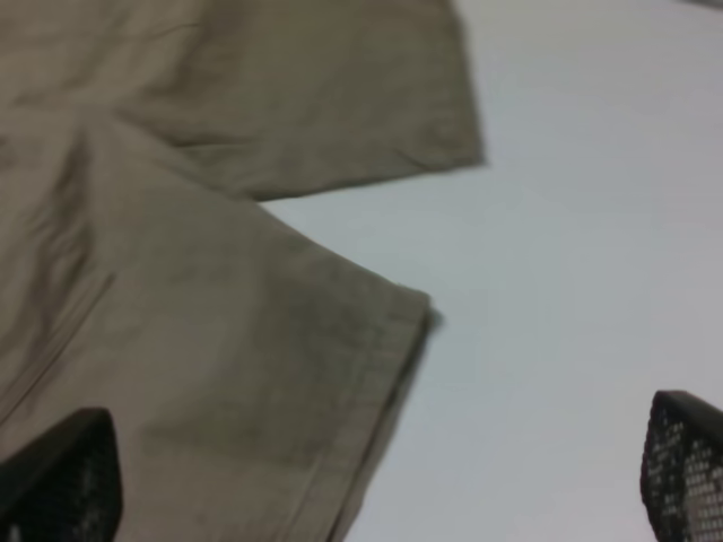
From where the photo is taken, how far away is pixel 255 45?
50.4cm

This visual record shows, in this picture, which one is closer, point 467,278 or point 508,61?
point 467,278

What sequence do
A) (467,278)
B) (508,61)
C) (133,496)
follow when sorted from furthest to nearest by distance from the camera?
(508,61) > (467,278) > (133,496)

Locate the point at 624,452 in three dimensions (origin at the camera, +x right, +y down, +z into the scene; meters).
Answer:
(0.154, 0.107, 0.411)

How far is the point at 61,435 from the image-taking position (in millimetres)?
96

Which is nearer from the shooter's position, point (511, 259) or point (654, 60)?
point (511, 259)

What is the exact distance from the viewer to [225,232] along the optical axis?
431 mm

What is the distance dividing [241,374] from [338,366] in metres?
0.058

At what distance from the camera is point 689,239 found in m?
0.475

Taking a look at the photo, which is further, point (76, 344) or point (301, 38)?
point (301, 38)

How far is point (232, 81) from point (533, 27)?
0.240m

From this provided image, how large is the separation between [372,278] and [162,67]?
219 mm

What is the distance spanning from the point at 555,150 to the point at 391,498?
0.270 m

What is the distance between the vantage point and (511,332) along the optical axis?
43.6 centimetres

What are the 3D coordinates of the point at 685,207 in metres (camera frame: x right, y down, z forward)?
(0.225, -0.045, 0.486)

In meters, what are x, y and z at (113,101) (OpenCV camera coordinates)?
(-0.173, -0.118, 0.479)

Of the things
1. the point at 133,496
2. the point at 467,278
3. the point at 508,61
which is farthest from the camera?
the point at 508,61

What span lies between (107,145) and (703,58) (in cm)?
45.3

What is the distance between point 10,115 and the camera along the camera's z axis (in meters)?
0.470

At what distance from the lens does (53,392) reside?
0.396m

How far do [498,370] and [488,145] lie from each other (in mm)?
167

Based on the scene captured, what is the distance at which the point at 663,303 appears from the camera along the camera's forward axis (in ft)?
1.489

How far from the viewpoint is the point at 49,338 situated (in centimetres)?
40.8
